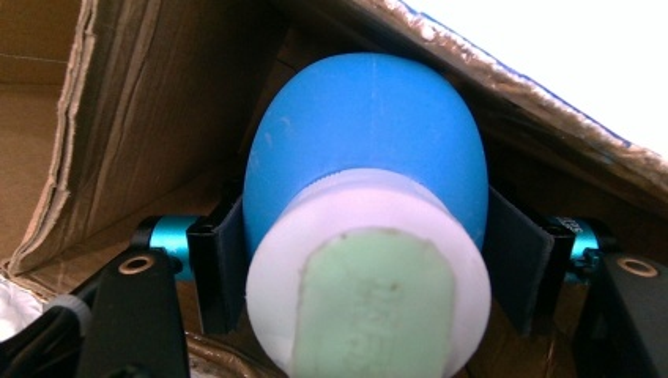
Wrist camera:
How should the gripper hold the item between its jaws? Grip it evenly on both sides with just enough force to stop it slipping, and lift it clear of the box edges.
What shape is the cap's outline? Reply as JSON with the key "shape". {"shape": "round"}
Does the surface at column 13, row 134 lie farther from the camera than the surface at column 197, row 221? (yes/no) Yes.
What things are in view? A blue bottle with a pale cap, two black gripper jaws with teal parts, and pieces of brown cardboard.
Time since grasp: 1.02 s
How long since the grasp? 1.02 seconds
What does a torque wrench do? It tightens a bolt or nut to a chosen torque so that it isn't too loose or too tight.
